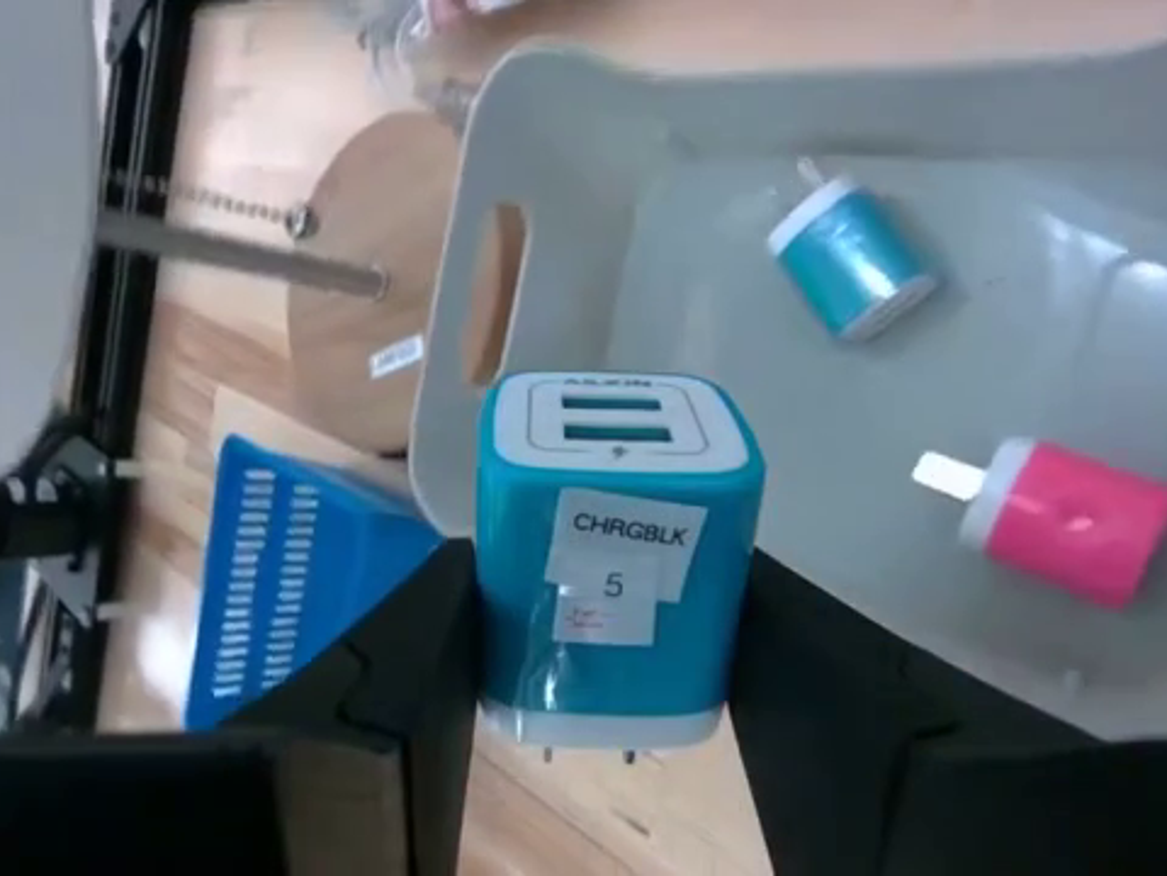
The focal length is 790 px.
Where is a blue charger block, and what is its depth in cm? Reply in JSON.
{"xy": [618, 470], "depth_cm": 8.2}
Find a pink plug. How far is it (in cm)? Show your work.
Location: (1068, 519)
Opposite edges: (1013, 565), (1063, 448)
Size in the image = √((1063 - 1013)² + (565 - 448)²) = 127 px
Physical size ≈ 2.8 cm
Depth = focal length · physical size / size in the image = 790 · 2.8 / 127 = 17.4 cm
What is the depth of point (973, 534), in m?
0.185
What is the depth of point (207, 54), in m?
0.505
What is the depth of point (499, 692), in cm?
9.1
